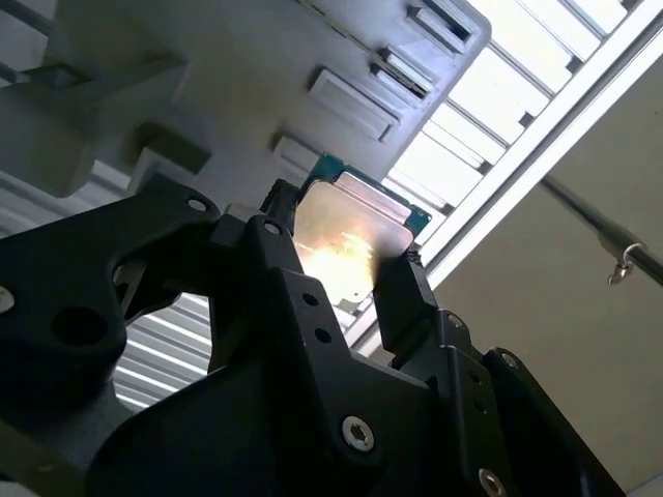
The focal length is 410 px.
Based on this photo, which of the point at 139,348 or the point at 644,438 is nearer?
the point at 139,348

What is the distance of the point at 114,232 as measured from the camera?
0.082m

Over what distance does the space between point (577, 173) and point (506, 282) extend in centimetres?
40.1

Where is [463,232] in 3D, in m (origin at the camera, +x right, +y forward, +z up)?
(0.104, 0.319, 0.012)

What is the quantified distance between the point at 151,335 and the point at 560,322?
1.474m

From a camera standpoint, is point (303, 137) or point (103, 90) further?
point (303, 137)

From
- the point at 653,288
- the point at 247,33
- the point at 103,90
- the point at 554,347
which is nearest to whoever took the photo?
the point at 103,90

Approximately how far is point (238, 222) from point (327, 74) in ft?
0.532

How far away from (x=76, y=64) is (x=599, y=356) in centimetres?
183.0

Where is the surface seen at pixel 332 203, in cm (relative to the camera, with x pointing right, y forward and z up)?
(0.0, 13.2, 1.4)

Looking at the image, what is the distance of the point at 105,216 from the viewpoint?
85 mm

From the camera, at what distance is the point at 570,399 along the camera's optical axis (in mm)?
1684

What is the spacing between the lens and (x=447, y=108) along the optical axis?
268 mm

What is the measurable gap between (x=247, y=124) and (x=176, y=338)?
0.212 metres

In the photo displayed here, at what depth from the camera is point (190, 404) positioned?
6.3 cm

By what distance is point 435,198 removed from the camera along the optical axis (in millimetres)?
302

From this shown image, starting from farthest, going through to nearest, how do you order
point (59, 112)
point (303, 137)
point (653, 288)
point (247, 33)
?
point (653, 288) > point (303, 137) > point (247, 33) > point (59, 112)

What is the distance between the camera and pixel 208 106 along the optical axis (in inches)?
10.19

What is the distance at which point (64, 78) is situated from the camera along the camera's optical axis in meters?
0.240

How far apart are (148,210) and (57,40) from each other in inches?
8.63

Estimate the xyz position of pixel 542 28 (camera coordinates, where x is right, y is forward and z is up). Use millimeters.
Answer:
(127, 244, 132)

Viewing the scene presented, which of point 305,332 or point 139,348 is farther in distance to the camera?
point 139,348

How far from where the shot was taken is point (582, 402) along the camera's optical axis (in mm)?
1698
